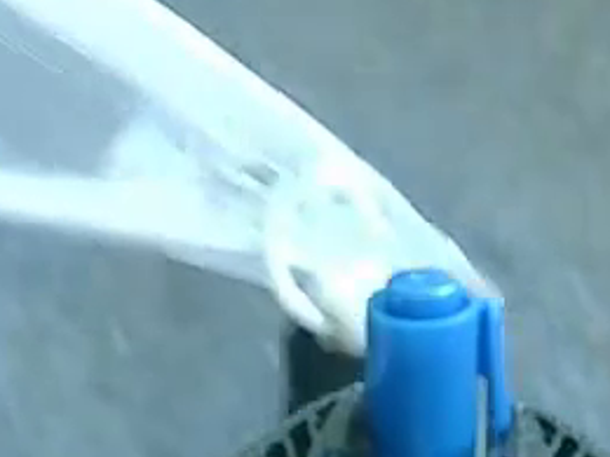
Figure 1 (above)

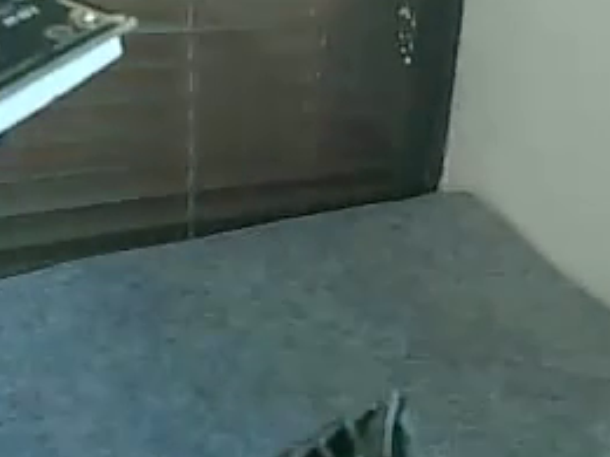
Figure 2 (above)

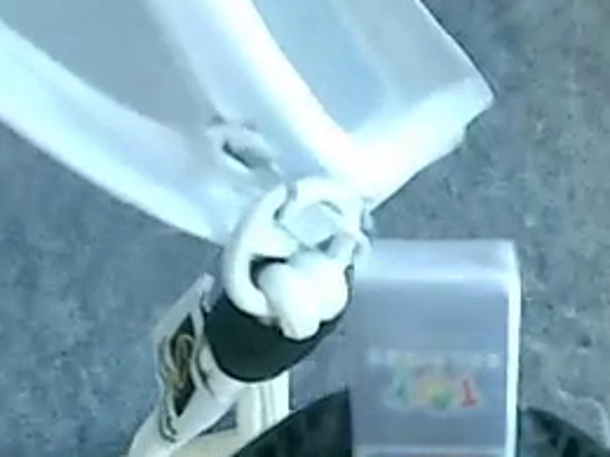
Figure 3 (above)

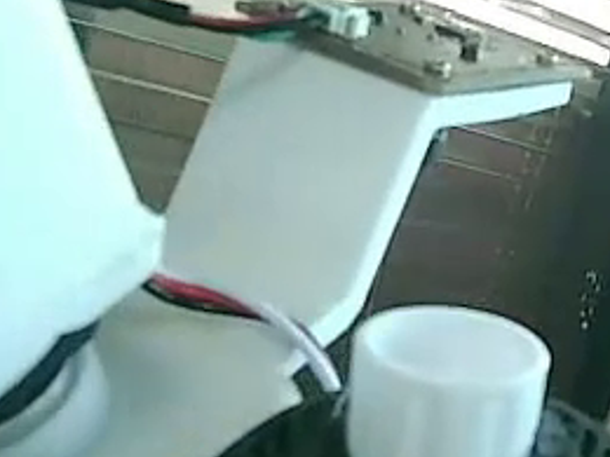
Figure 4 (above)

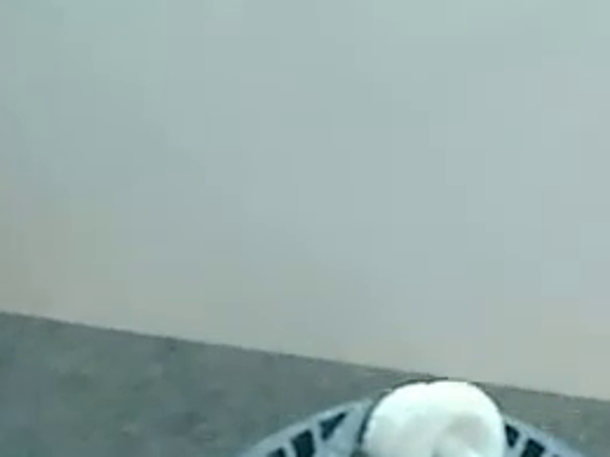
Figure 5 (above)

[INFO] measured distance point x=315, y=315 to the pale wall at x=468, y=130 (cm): 12.5
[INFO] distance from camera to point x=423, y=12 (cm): 43.0
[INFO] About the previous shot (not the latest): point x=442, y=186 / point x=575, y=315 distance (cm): 13.9
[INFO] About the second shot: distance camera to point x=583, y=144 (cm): 65.7
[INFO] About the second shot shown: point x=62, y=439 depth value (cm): 53.6
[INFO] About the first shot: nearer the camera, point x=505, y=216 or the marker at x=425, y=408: marker at x=425, y=408
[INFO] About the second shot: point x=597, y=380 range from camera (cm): 58.4
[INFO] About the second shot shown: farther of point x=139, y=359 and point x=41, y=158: point x=41, y=158
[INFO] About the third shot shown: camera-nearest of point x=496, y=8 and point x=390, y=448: point x=390, y=448
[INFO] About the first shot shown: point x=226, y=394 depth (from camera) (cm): 33.8
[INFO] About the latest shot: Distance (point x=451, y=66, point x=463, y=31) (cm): 1.6
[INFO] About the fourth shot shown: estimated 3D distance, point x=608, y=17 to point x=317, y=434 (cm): 61.5
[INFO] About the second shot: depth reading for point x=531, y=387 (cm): 57.8
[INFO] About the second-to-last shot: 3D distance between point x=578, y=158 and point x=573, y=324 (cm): 12.0
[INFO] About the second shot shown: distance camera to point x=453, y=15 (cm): 74.3
